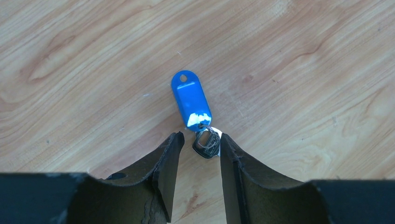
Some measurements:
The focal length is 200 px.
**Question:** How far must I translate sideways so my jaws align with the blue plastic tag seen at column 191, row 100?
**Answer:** Left 0.6 cm.

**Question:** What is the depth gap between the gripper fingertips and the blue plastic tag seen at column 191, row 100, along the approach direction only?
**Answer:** 2.5 cm.

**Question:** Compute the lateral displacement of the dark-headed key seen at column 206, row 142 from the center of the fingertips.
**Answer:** Right 0.6 cm.

